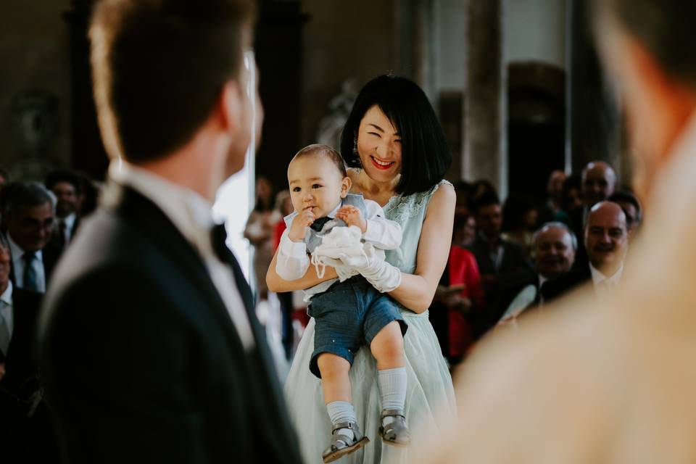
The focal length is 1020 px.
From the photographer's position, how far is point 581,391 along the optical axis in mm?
1176

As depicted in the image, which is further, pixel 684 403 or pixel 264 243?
pixel 264 243

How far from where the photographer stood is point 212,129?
1.61 meters

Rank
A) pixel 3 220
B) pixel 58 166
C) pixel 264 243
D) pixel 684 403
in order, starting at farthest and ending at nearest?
pixel 58 166
pixel 264 243
pixel 3 220
pixel 684 403

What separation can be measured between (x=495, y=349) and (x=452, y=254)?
572cm

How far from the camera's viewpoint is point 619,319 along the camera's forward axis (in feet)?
3.82

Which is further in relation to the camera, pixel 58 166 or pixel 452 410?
pixel 58 166

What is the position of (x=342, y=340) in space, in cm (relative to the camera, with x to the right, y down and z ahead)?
(-2, 35, 330)

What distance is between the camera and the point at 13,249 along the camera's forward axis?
6570mm

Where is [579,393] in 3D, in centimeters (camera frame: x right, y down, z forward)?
(27, 19, 118)

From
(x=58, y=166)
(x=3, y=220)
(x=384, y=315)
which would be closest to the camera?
(x=384, y=315)

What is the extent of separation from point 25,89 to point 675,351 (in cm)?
2203

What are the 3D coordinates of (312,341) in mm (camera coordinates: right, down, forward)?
(-120, 373, 3471)

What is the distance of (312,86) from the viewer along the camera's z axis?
22328mm

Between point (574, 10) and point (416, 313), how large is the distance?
371 inches

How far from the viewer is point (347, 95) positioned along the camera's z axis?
21406mm

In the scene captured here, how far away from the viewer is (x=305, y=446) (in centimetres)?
334

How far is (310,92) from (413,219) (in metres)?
19.1

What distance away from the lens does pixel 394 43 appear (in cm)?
2242

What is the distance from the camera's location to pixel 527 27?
865 inches

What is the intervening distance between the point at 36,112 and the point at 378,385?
1949cm

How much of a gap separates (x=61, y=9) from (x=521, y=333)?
877 inches

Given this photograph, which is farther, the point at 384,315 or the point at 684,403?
the point at 384,315
